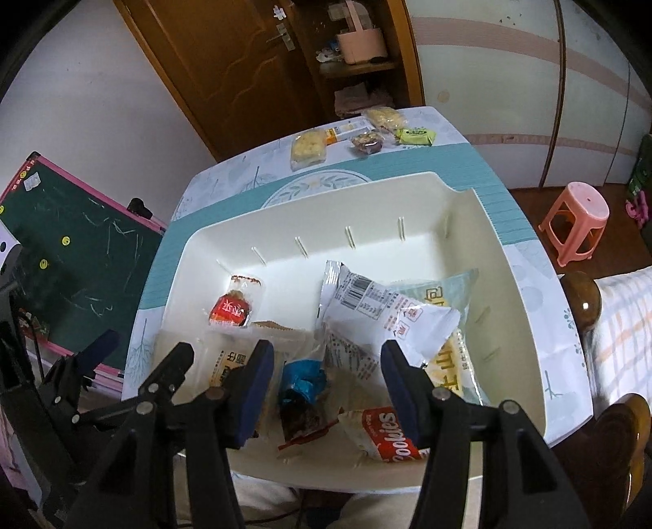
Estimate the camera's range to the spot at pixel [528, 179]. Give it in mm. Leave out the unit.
925
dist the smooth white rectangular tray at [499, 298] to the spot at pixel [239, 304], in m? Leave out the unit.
0.261
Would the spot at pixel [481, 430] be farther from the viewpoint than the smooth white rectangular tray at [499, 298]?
no
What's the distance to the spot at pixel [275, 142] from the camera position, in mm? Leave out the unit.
529
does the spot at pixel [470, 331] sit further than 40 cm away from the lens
no
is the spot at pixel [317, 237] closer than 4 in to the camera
no
